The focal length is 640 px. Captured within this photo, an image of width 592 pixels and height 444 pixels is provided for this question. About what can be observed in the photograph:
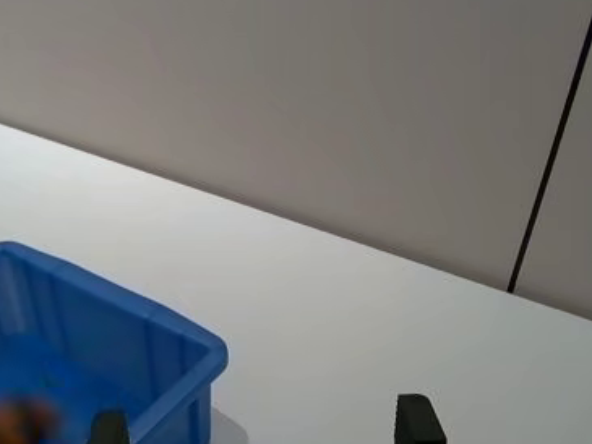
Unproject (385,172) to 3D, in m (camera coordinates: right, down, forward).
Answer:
(0.068, -0.038, 0.505)

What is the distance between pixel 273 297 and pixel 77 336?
149mm

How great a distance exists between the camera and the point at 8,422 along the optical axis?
0.321 meters

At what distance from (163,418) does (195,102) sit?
1.130 ft

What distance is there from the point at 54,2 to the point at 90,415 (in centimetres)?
40.3

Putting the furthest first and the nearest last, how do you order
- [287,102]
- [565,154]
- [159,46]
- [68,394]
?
1. [159,46]
2. [287,102]
3. [565,154]
4. [68,394]

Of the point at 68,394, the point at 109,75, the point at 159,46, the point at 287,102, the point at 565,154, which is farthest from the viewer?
the point at 109,75

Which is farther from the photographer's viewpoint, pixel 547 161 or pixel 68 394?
pixel 547 161

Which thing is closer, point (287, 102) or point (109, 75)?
point (287, 102)

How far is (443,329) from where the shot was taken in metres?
0.450

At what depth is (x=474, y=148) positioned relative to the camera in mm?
462

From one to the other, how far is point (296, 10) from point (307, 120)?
8.4 centimetres

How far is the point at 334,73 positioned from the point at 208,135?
0.461ft

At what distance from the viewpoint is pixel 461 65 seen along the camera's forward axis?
0.440 meters

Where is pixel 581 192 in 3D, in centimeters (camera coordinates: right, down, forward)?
(18.8, -1.9, 44.1)

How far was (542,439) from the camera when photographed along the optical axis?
372 millimetres

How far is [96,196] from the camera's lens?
1.887ft

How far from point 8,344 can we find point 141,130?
0.886 feet

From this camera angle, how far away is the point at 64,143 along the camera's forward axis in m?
0.667

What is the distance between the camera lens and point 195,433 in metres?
0.328

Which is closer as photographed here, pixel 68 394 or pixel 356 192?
pixel 68 394

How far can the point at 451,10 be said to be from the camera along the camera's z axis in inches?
16.83

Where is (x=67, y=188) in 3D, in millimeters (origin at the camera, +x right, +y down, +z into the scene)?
(-215, -31, 586)
